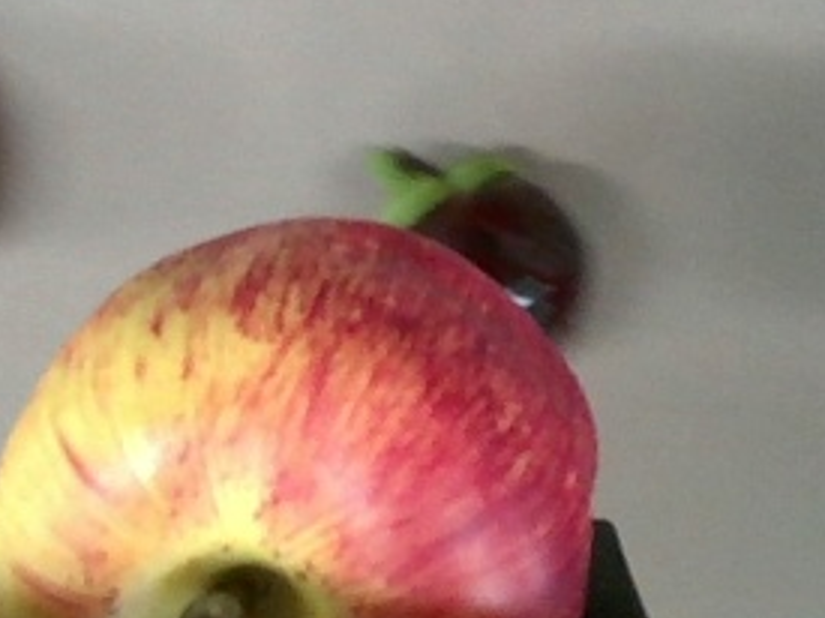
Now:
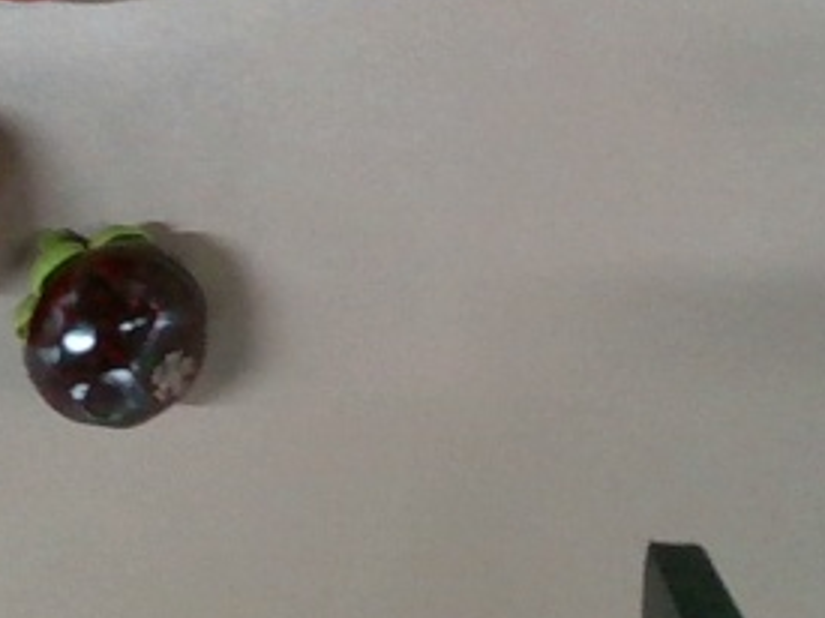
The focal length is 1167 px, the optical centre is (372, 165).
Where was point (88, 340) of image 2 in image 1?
hidden
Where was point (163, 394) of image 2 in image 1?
hidden
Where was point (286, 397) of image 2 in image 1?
[650, 363]
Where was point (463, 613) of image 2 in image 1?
out of view
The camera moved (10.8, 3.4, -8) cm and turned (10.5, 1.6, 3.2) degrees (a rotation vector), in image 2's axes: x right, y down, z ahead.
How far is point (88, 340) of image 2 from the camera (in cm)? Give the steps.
In image 1: hidden, so can't triangulate
Depth by eye ≈ 36.0 cm
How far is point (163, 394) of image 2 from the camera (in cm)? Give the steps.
In image 1: hidden, so can't triangulate
Depth by eye ≈ 36.9 cm
